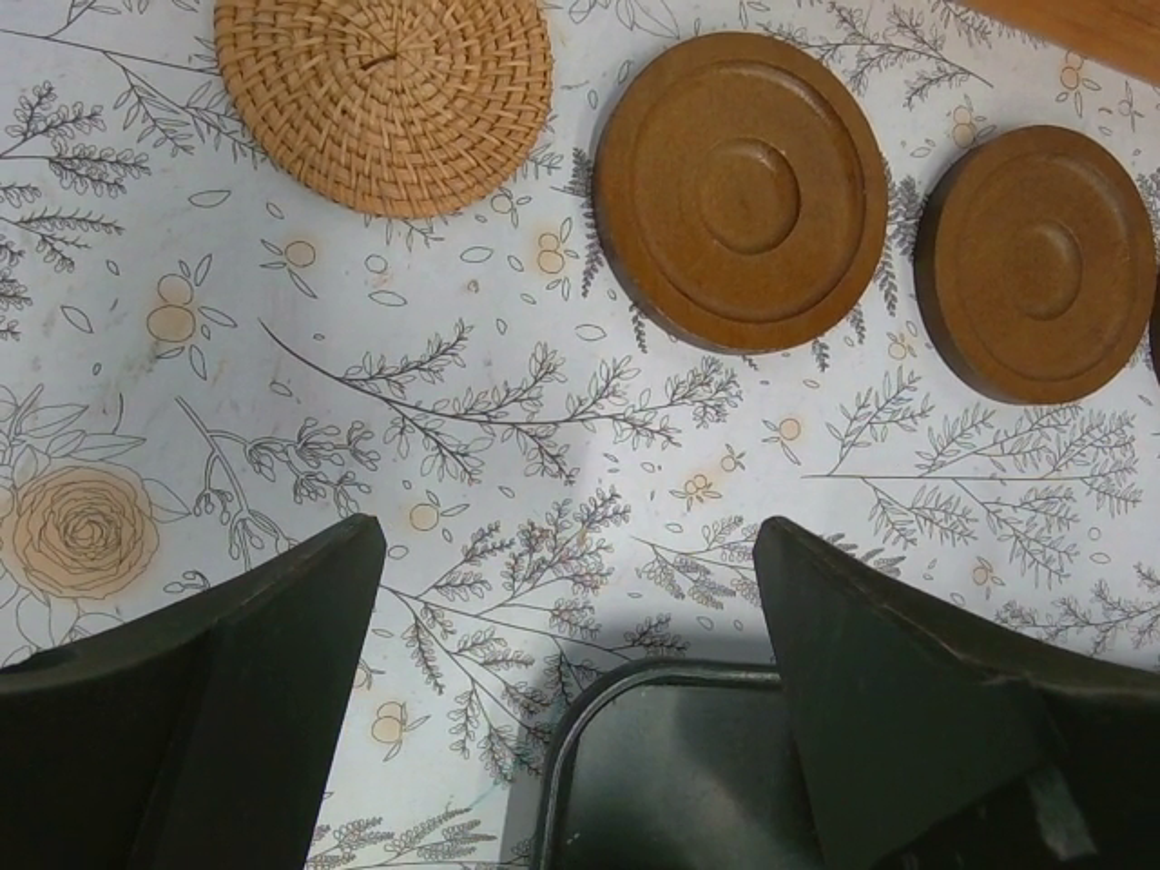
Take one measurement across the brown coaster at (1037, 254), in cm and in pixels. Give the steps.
Actual size ≈ 10.7 cm
Edges: (1035, 127), (1035, 403)
Apparent size = 403 - 127 = 276 px
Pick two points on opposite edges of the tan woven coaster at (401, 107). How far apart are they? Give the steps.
Actual size ≈ 9.2 cm
Edges: (240, 108), (548, 108)
Apparent size = 548 - 240 = 308 px
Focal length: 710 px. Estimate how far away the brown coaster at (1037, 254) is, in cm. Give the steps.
Distance = focal length · actual size / apparent size = 710 · 10.7 / 276 = 27.5 cm
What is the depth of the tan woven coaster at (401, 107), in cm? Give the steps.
Distance = focal length · actual size / apparent size = 710 · 9.2 / 308 = 21.2 cm
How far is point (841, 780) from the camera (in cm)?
10.4
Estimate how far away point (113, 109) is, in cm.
19.9
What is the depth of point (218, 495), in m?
0.209
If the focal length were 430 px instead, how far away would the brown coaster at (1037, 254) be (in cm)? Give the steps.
Distance = focal length · actual size / apparent size = 430 · 10.7 / 276 = 16.7 cm
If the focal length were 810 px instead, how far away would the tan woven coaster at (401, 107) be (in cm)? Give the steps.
Distance = focal length · actual size / apparent size = 810 · 9.2 / 308 = 24.2 cm
